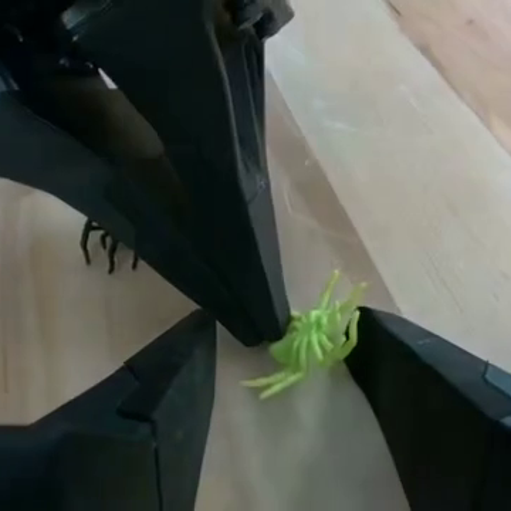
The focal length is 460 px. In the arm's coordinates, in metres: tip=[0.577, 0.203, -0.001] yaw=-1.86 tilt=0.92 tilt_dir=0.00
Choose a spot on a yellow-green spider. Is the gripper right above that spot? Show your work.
Yellow-green spider: pixel (311, 341)
Going straight down, the gripper lands at: (300, 332)
Offset right in the image: about 0.005 m
Offset up in the image: about -0.005 m
Image right, in the arm's axes = (cos(yaw), sin(yaw)) = (cos(-1.86), sin(-1.86)) = (-0.285, -0.958)
Image up, in the arm's axes = (-sin(yaw), cos(yaw)) = (0.958, -0.285)
Move = offset right * image right + offset up * image up = 0.005 * (-0.285, -0.958) + (-0.005) * (0.958, -0.285) = (-0.006, -0.003) m
Target = tip + move = (0.577, 0.203) + (-0.006, -0.003) = (0.571, 0.200) m
Length of the move = sqrt((-0.006)^2 + (-0.003)^2) = 0.007 m
Lined up (within 0.02 m)? 0.007 < 0.02, so yes
